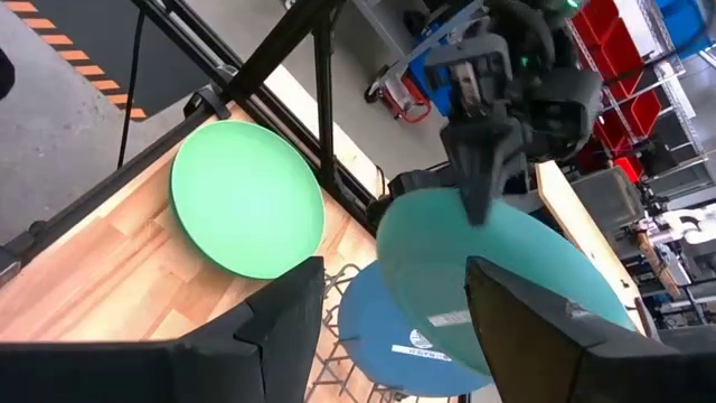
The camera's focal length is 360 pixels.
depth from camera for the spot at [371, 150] Its depth is about 233.2 centimetres.
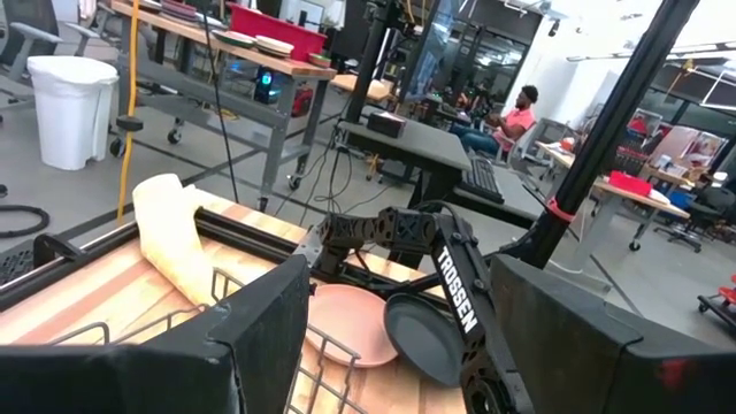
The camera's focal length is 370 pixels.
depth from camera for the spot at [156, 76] Its depth is about 268.0 centimetres.
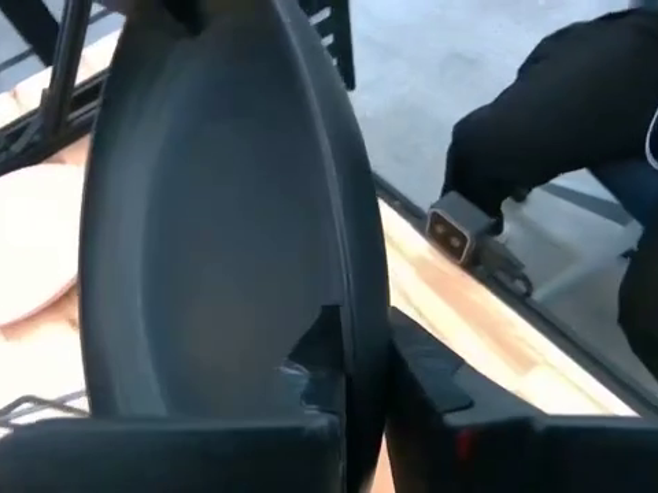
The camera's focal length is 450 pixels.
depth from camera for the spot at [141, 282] Its depth is about 20.1 centimetres.
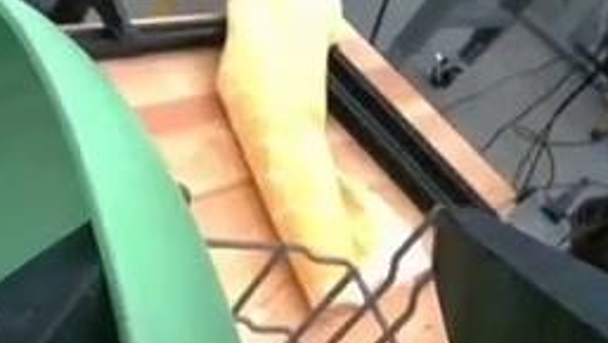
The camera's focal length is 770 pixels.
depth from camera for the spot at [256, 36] Its depth is about 71.0 centimetres.
